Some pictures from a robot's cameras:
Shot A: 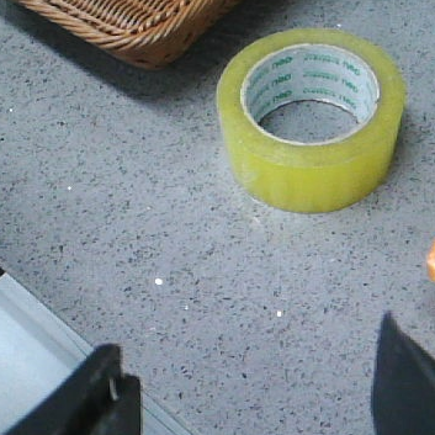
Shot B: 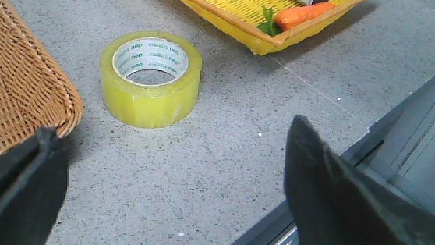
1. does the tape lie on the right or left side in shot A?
right
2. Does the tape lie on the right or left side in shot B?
left
